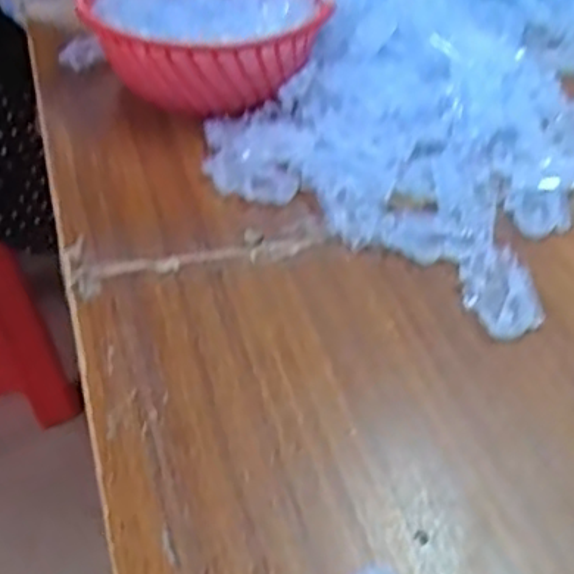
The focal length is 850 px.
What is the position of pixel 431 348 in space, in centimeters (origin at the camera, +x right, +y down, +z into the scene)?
(8.4, 3.5, 48.8)

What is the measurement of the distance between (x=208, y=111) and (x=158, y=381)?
25.7 centimetres

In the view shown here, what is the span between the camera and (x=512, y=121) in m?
0.61

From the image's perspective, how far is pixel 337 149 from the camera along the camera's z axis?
587mm

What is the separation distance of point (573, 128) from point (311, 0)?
22.9 centimetres

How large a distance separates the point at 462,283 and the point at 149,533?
24.6 centimetres

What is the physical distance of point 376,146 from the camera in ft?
1.95

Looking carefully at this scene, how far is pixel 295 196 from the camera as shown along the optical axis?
59.1 centimetres

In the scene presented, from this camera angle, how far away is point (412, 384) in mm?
467

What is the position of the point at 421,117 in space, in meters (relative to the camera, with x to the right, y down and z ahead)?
(0.097, -0.123, 0.615)

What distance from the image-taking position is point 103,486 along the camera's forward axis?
1.348ft

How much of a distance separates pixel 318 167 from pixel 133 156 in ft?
0.45

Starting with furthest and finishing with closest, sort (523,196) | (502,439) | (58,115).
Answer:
(58,115)
(523,196)
(502,439)

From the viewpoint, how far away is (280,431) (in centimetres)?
44.3

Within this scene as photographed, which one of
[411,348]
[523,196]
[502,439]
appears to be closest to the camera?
[502,439]

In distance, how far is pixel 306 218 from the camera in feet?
1.89

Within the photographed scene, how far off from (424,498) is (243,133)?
12.74 inches

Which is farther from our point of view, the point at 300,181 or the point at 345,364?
the point at 300,181

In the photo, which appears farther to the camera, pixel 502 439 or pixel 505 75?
pixel 505 75

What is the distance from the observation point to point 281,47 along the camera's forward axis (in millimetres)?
623

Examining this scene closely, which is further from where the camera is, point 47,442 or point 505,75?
point 47,442

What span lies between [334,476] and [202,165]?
26.8 centimetres

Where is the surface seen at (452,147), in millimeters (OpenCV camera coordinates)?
(117, -98, 599)
